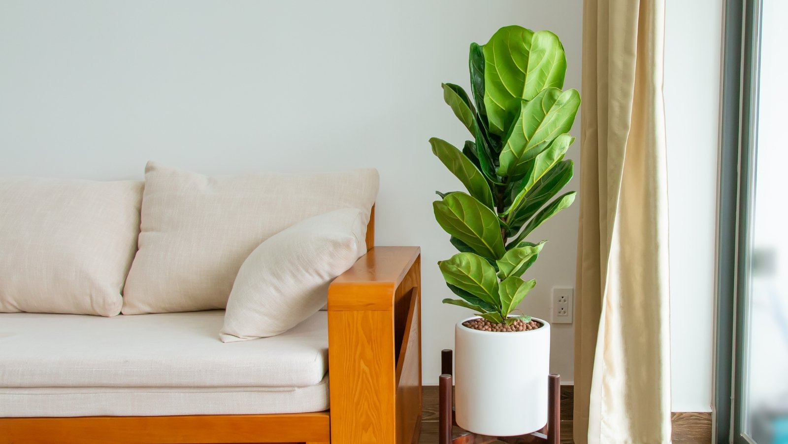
What distance is pixel (260, 14) from the camera at? Round it. Tell me briefly. Approximately 3.2 meters.
What is the depth value of the large glossy green leaf @ (519, 71)? Round it. Tell me briefly. I'd estimate 2.2 meters.
I want to know how far the fiddle leaf fig plant @ (505, 168) is from the camera. Round it. Tell me briefly. Somewhere near 2.3 meters.
Report the depth value at the white ceramic pot @ (501, 379). Round it. Tell me briefly. 2.3 meters, roughly.
ok so the wooden plant stand @ (475, 437) and pixel (81, 155), which one is further away from the camera in this shot
Tell me briefly. My answer is pixel (81, 155).
Compute the norm of the vector from the large glossy green leaf @ (519, 71) to the wooden plant stand @ (475, 437). Round it. Tell me briefly. About 1.1 meters.
